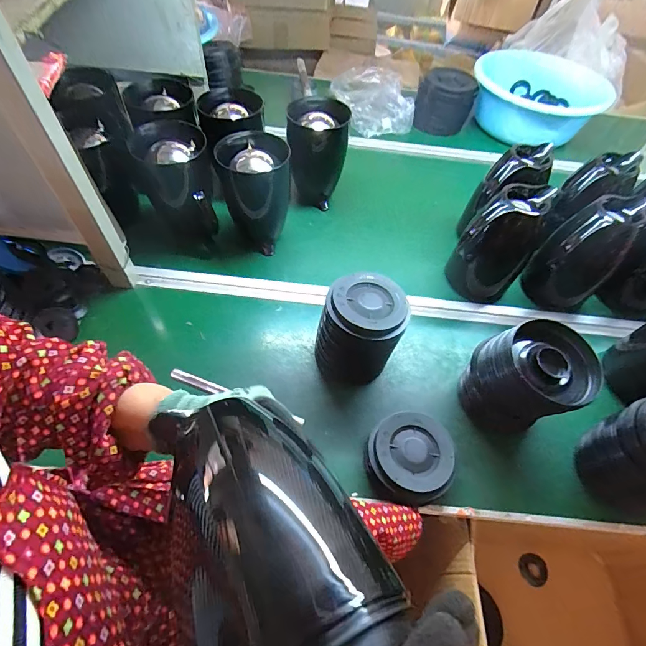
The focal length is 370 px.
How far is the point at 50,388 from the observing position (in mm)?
324

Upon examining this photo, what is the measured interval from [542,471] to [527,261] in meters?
0.357

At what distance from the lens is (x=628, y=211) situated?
615mm

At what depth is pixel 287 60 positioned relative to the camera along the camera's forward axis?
5.134 feet

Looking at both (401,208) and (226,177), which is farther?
(401,208)

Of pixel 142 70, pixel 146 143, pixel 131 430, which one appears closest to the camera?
pixel 131 430

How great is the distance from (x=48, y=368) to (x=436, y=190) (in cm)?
88.2

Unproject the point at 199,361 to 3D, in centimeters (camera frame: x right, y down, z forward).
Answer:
(-20.4, 6.4, 60.5)

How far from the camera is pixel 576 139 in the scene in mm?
1033

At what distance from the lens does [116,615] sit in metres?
0.266

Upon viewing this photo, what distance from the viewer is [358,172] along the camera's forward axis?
36.33 inches

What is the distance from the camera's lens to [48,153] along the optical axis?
1.533 ft

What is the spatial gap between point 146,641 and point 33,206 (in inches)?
23.82

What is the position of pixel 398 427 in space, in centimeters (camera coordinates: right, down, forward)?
(10.9, 15.0, 52.6)

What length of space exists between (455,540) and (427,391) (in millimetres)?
216

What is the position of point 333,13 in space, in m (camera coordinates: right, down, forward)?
(0.046, -1.390, 1.645)

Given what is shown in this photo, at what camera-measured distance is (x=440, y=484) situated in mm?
480

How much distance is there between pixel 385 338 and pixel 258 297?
0.288m

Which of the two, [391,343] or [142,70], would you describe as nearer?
[391,343]

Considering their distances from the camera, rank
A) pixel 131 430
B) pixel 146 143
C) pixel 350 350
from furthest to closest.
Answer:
pixel 146 143, pixel 350 350, pixel 131 430

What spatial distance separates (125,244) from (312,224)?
1.230 feet

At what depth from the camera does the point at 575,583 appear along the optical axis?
0.815 meters

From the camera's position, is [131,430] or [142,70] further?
[142,70]
